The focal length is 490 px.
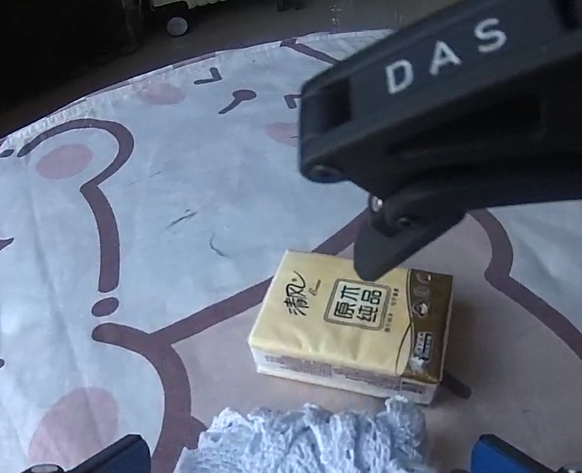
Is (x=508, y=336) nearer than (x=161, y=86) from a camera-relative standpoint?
Yes

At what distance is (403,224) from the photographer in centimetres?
10.8

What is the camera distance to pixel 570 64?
57mm

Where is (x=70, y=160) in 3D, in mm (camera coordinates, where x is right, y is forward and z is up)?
(-164, 337, 62)

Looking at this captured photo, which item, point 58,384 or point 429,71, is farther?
point 58,384

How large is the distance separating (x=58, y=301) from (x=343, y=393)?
0.157 meters

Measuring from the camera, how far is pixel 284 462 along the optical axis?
0.418 ft

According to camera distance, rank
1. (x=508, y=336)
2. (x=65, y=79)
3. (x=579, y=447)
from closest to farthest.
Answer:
(x=579, y=447), (x=508, y=336), (x=65, y=79)

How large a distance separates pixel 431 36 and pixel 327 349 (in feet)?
0.408

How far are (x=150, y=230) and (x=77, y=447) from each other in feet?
0.424

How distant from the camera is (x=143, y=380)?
0.646 feet

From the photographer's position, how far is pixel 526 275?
223mm

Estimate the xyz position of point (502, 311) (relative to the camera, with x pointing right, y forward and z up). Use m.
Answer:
(0.098, 0.208, -0.032)

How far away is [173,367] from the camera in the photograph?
200mm

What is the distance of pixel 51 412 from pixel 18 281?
9.7 centimetres

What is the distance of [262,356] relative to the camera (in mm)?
183

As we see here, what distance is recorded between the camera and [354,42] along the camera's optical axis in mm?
437

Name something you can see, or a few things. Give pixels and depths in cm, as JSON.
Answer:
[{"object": "sheet", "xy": [51, 255], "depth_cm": 26.4}, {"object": "yellow rectangular tissue pack", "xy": [354, 336], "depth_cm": 17.3}]
